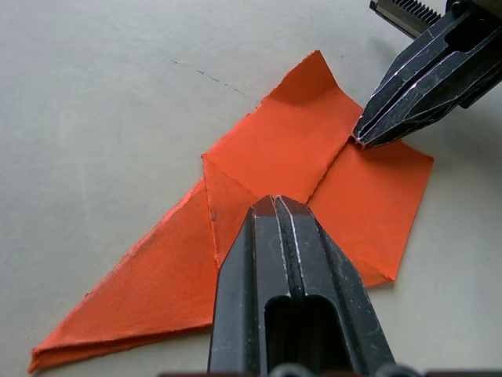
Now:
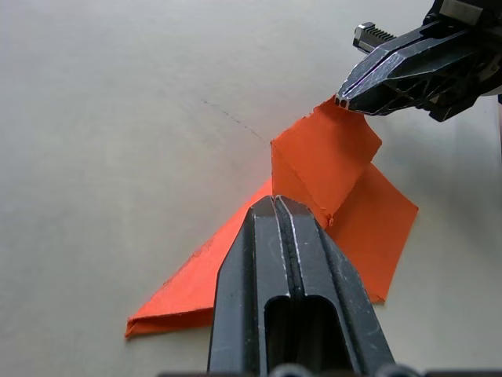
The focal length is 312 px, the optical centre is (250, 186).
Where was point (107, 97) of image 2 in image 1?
[54, 69]
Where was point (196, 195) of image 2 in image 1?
[165, 167]
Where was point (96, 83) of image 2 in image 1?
[40, 54]
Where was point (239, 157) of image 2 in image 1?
[218, 119]
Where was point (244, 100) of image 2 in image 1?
[223, 56]
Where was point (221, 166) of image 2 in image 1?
[196, 131]
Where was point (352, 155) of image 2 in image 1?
moved
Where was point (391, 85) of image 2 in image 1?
moved
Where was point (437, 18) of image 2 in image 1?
moved
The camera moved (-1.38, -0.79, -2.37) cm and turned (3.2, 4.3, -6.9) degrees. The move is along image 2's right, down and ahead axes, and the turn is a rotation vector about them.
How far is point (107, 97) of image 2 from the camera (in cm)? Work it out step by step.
In image 1: (54, 69)
Lens distortion: small
Corrected for the turn = (54, 69) rotated by (-3.2, -4.3, 6.9) degrees = (40, 59)
Shift in x = 40 − 107 = -67 px
Pixels from centre = 40 − 250 = -210 px
Depth = (focal length × move right − pixels from centre × move ahead) / shift = (312 × (-1.38) − (-210) × (-2.37)) / (-67) = (-430.56 − 497.7) / (-67) = -928.26 / (-67) = 13.9 cm
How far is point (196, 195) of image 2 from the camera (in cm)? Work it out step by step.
In image 1: (165, 167)
Lens distortion: small
Corrected for the turn = (165, 167) rotated by (-3.2, -4.3, 6.9) degrees = (142, 172)
Shift in x = 142 − 196 = -54 px
Pixels from centre = 142 − 250 = -108 px
Depth = (focal length × move right − pixels from centre × move ahead) / shift = (312 × (-1.38) − (-108) × (-2.37)) / (-54) = (-430.56 − 255.96) / (-54) = -686.52 / (-54) = 12.7 cm
